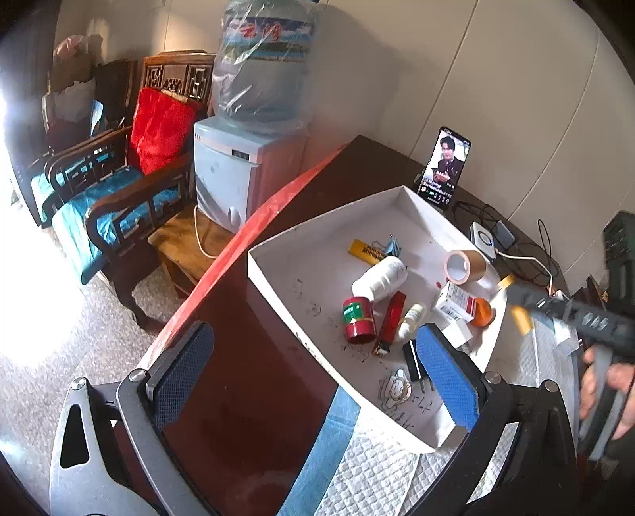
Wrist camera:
Is the brown tape roll at column 464, row 266 nearer than 8 inches to the camera or not? Answer: No.
I want to know how far the phone at column 444, row 167 is from the camera. Answer: ~16.0 inches.
What's farther from the viewpoint: the white bottle at column 380, row 278 or the white charger at column 483, row 237? Answer: The white charger.
